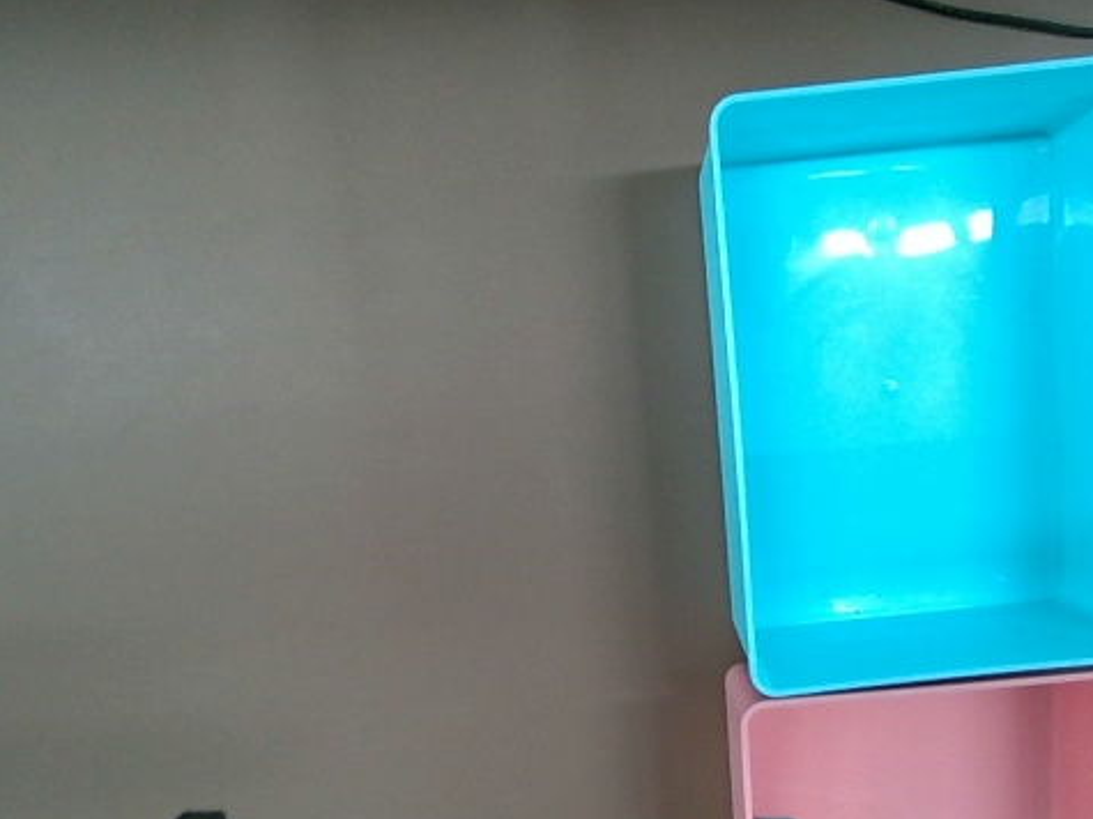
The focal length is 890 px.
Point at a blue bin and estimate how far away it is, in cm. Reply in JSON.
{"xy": [946, 251], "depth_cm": 56.0}
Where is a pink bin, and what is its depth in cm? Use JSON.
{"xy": [988, 815], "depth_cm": 60.3}
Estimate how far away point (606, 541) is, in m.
0.58
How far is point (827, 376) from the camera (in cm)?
57.0
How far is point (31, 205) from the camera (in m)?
0.56
